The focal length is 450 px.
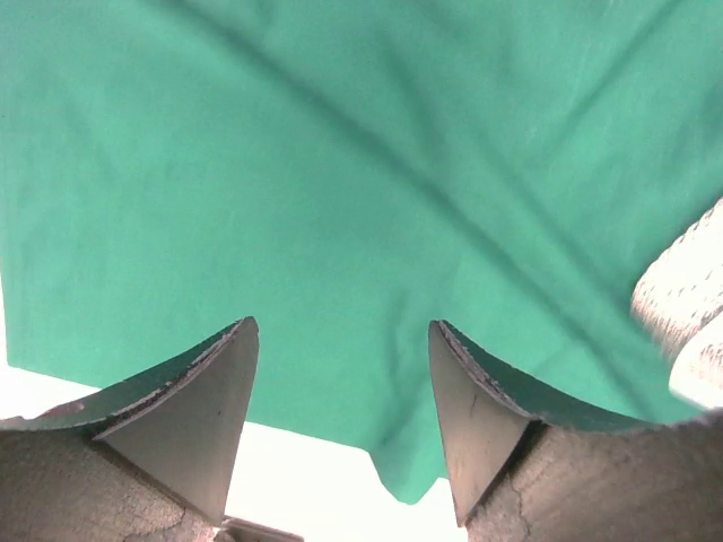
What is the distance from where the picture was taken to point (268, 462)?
394 millimetres

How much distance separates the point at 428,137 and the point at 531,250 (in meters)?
0.099

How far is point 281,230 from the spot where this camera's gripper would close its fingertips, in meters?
0.133

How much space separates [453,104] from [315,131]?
0.073 meters

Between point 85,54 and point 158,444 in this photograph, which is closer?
point 158,444

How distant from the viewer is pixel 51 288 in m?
0.292

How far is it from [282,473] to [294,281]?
21.3 cm

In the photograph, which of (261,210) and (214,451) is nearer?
(214,451)

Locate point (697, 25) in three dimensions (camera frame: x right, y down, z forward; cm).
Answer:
(15.7, -11.6, 20.4)

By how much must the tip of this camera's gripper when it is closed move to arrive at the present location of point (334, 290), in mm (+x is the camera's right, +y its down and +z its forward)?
(-11, -7, 144)

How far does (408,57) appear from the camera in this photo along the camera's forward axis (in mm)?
218

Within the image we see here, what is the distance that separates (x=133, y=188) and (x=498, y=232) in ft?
0.709

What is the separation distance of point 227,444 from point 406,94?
0.187m

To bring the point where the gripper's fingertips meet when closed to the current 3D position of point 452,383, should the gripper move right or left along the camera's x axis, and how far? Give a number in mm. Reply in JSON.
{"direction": "right", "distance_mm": 28}

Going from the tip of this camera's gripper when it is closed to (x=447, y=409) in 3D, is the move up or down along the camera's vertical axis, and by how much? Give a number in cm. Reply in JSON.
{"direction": "down", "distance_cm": 1.8}

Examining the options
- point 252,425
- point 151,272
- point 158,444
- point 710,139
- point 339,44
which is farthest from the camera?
point 252,425

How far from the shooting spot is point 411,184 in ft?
0.831

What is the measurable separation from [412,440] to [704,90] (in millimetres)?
308

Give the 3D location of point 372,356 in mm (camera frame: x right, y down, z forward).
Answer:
(10, 58, 324)

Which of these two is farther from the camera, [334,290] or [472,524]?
[334,290]

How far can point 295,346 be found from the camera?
0.320 metres

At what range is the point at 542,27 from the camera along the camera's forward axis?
0.207 meters

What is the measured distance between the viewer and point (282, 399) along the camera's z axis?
0.349 m

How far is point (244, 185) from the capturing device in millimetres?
253

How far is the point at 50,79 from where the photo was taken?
22.4cm

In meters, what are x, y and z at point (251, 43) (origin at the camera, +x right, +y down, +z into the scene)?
(-0.053, -0.114, 0.215)

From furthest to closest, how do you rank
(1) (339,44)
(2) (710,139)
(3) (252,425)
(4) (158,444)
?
(3) (252,425) → (2) (710,139) → (1) (339,44) → (4) (158,444)
